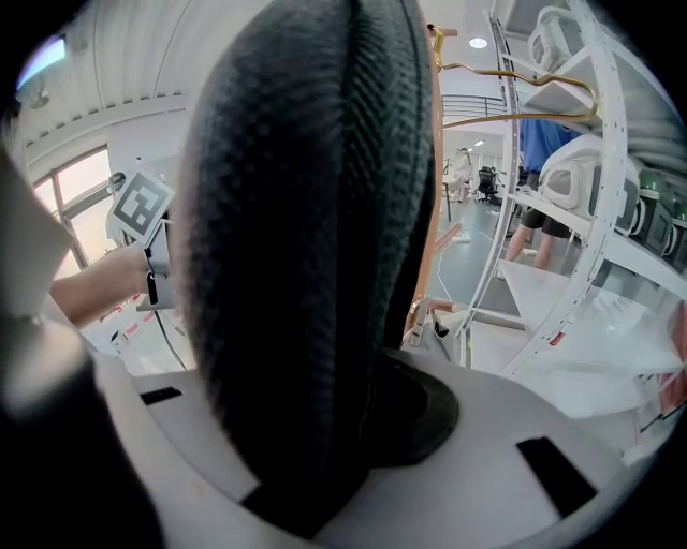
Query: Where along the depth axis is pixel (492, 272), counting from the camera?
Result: 0.71 m
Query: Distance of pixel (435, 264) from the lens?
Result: 1.39 m
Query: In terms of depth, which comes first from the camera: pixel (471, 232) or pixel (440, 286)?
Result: Pixel (440, 286)
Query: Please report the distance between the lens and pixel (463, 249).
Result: 1.57 m
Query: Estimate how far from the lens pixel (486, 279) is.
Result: 0.74 m
